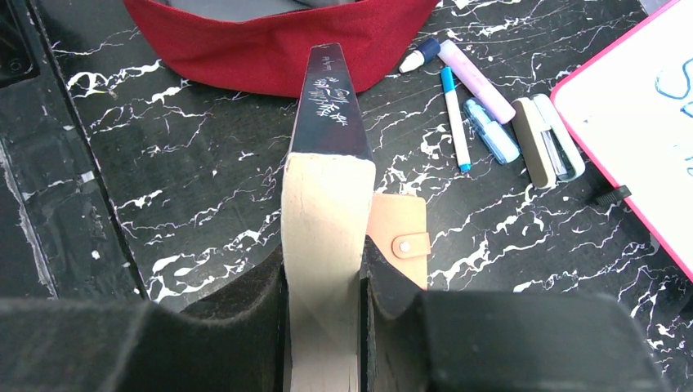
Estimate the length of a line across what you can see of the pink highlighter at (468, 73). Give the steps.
True size ≈ 11.9 cm
Opposite edges: (441, 43), (510, 120)
Apparent size = √((510 - 441)² + (120 - 43)²) = 103 px
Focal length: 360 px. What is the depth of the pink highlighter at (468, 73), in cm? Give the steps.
Distance = focal length × true size / apparent size = 360 × 11.9 / 103 = 41.6 cm
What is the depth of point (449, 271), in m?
0.371
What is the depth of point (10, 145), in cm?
33.0
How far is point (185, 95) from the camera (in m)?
0.363
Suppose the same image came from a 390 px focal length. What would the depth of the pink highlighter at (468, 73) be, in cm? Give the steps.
Distance = focal length × true size / apparent size = 390 × 11.9 / 103 = 45.1 cm
